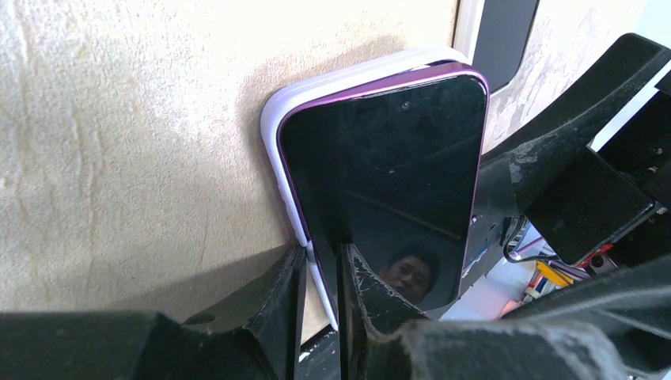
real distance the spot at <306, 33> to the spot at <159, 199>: 0.07 m
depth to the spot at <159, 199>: 0.10 m
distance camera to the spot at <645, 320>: 0.12 m
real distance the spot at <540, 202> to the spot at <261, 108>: 0.17 m
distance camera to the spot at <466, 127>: 0.12 m
